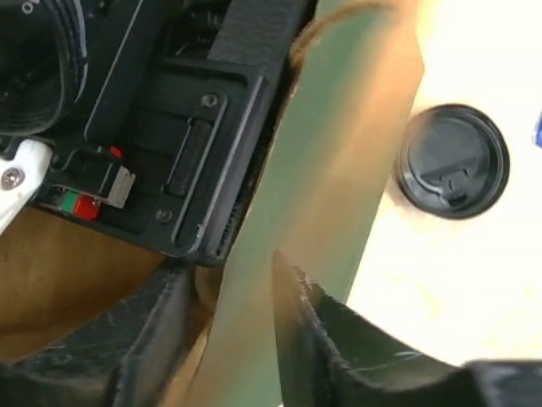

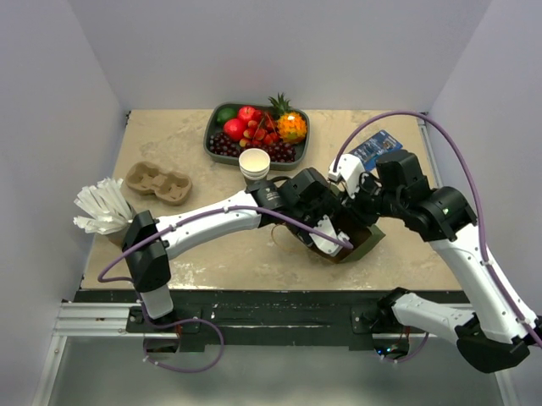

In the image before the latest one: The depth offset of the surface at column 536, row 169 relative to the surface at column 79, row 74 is 0.367 m.
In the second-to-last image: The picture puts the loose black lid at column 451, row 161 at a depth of 0.442 m.
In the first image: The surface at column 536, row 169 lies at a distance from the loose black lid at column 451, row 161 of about 0.101 m.
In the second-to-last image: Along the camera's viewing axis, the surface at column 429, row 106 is 0.454 m out.
